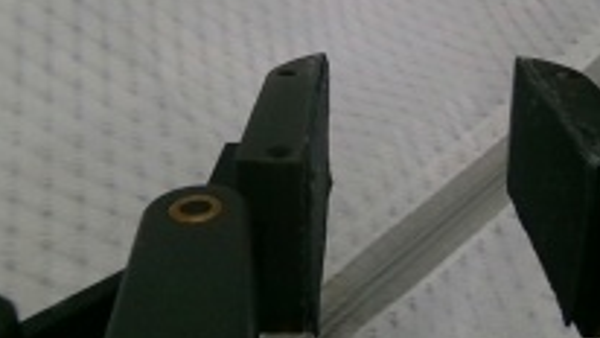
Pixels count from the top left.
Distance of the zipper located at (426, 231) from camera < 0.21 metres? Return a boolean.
true
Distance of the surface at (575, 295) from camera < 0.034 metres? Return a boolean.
false
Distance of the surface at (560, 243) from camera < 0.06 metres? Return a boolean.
false
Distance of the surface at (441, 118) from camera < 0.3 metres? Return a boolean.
true
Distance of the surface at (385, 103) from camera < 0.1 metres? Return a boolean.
false
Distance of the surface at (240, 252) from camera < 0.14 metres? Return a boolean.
true
